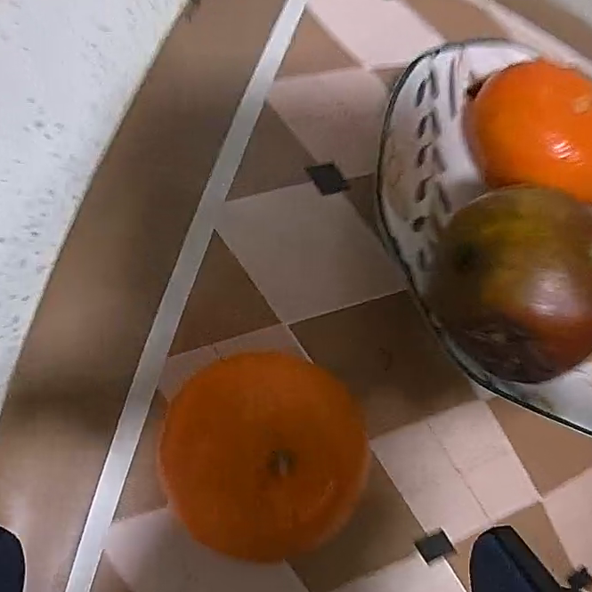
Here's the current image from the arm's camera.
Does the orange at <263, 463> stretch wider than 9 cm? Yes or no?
no
